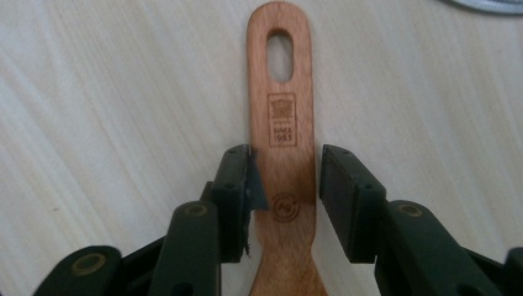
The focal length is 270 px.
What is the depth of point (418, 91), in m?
0.12
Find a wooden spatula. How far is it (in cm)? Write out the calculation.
Position in the image: (281, 120)
Opposite edges: (253, 149), (314, 148)
Size in pixels = √((314 - 253)² + (149 - 148)²) = 61 px
Actual size ≈ 2.0 cm
Distance = focal length · actual size / size in pixels = 270 · 2.0 / 61 = 8.9 cm
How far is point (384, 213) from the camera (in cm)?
6.8
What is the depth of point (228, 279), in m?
0.12
